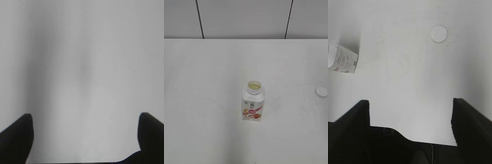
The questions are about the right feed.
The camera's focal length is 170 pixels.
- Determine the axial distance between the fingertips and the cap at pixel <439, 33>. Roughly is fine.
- About 31 cm
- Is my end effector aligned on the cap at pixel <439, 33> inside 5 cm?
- No
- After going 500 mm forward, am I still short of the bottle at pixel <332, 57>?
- No
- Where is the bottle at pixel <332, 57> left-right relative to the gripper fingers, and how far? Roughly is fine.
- Left: 15 cm
